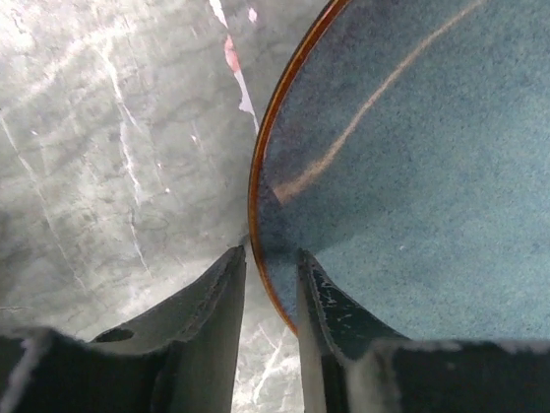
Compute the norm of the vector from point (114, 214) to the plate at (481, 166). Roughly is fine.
It's about 0.12 metres.

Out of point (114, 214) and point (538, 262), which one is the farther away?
Point (538, 262) sits farther back.

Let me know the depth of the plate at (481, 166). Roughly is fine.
It's roughly 0.14 metres from the lens.

